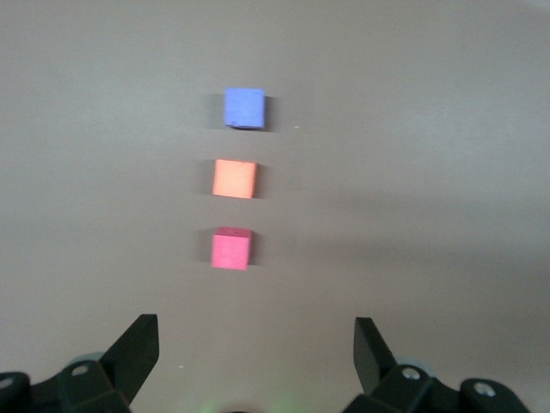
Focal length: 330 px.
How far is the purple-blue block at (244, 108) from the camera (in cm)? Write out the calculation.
Physical size: about 6.2 cm
Edge pixels: (225, 108), (264, 108)
Size in pixels = 264 - 225 = 39 px
Distance = focal length * physical size / size in pixels = 330 * 6.2 / 39 = 52.5 cm
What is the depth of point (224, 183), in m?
0.555
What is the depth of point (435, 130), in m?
0.598
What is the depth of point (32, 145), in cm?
59.6
